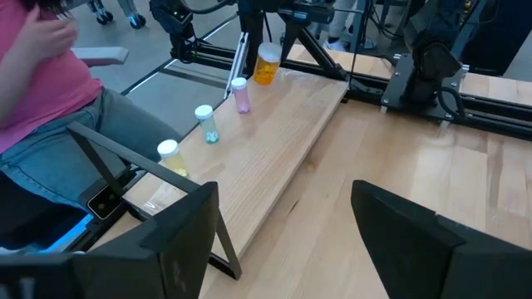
Q: Which way should I jog the tool to line it up with the pink bottle @ 238,83, left or right?
A: Going by the photo, left.
Q: In the approach direction, what's the distance between the fingertips and the pink bottle @ 238,83, in m? Roughly is fine.
A: 0.37 m in the pointing direction.
Q: Align with the small yellowish bottle @ 169,146: left or right?
A: Left.
